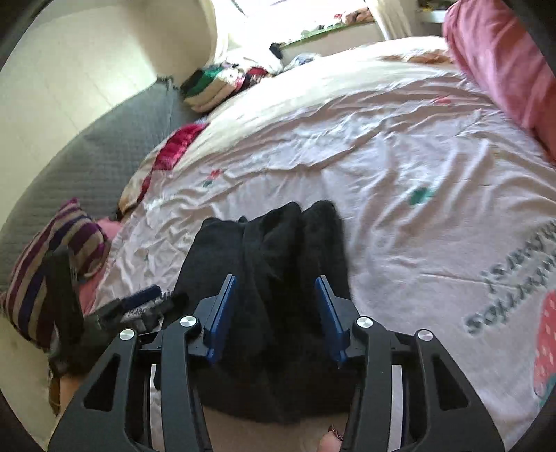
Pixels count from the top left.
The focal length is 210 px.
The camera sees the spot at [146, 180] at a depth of 84.7 cm.
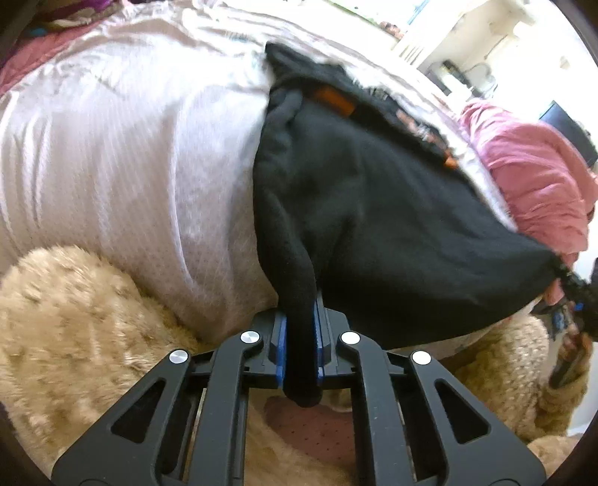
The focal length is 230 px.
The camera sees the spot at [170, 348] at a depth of 9.7 cm.
